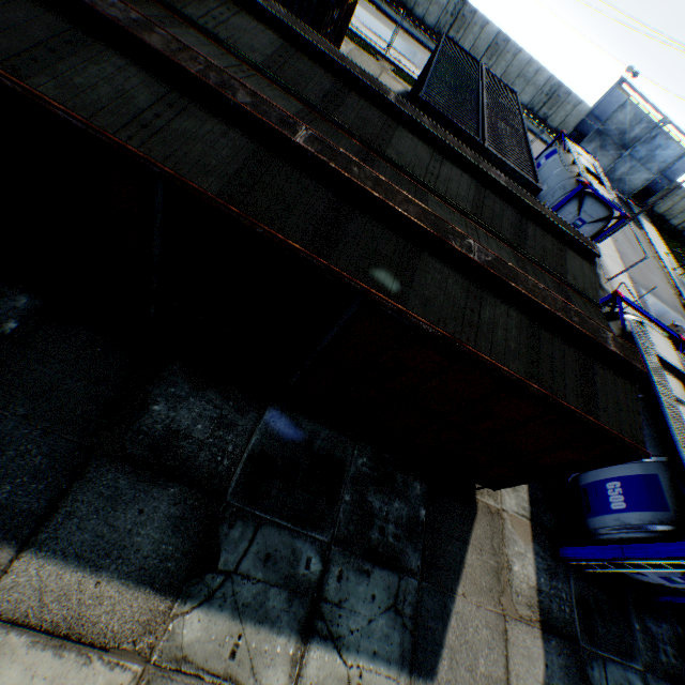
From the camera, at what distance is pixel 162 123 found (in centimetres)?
386

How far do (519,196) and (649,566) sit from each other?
8.06 metres

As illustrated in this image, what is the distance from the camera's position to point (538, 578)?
7.46m

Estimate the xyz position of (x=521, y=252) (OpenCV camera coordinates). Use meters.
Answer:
(3.67, -1.85, 7.01)

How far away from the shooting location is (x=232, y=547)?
522 cm

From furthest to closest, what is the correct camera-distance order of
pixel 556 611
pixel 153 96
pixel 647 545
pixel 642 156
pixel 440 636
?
pixel 642 156 → pixel 556 611 → pixel 647 545 → pixel 440 636 → pixel 153 96

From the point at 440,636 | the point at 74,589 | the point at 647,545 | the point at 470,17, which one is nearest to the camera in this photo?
the point at 74,589

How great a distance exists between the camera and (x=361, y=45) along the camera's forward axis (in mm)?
20922

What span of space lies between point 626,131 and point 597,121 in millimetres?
2865

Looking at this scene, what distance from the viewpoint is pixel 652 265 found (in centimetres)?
2728

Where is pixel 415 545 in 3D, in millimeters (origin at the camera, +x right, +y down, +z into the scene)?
(1406, 3889, 6566)

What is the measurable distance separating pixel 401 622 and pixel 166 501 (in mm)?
4375

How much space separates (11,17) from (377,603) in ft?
29.6

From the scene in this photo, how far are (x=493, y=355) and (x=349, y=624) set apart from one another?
4764 mm

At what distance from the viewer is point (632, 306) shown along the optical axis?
10086 mm

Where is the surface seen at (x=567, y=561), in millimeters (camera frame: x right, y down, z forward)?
(5201, 5053, 7906)

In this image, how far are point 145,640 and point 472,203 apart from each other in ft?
28.5

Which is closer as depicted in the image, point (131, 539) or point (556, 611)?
point (131, 539)

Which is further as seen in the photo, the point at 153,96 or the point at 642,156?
the point at 642,156

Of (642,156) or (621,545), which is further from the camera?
(642,156)

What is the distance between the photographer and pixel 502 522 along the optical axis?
7.76m

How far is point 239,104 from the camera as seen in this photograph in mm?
4246

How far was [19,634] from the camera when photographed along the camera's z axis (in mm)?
3900
